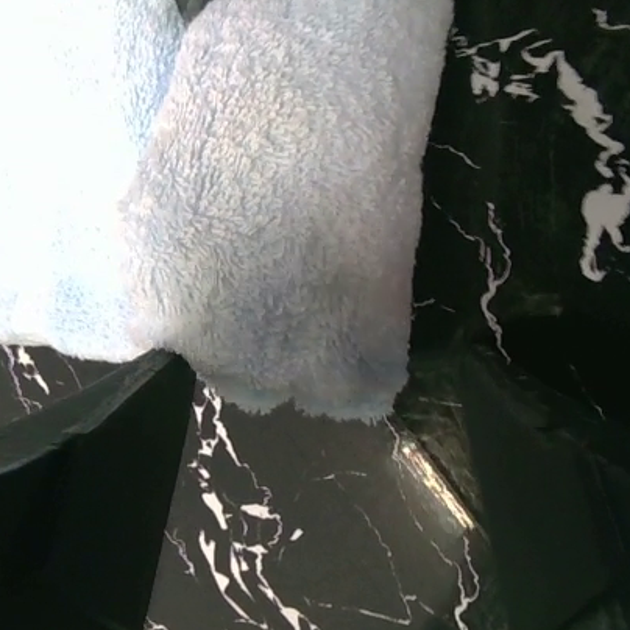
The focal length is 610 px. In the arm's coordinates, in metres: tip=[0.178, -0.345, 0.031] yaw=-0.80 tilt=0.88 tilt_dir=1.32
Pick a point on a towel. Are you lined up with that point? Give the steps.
Towel: pixel (133, 184)
Where the gripper would land if lowered straight down: (326, 362)
Gap right in the image ≈ -0.037 m
Gap up in the image ≈ 0.042 m
Image right, in the arm's axes = (cos(yaw), sin(yaw)) = (cos(-0.80), sin(-0.80)) = (0.697, -0.717)
Image up, in the arm's axes = (-sin(yaw), cos(yaw)) = (0.717, 0.697)
Move = gap right × image right + gap up × image up = -0.037 × (0.697, -0.717) + 0.042 × (0.717, 0.697) = (0.004, 0.056) m
Goal = tip + move = (0.178, -0.345) + (0.004, 0.056) = (0.182, -0.289) m
Length of the move = √(0.004² + 0.056²) = 0.056 m
Lined up (within 0.02 m)? 0.056 ≥ 0.02, so no
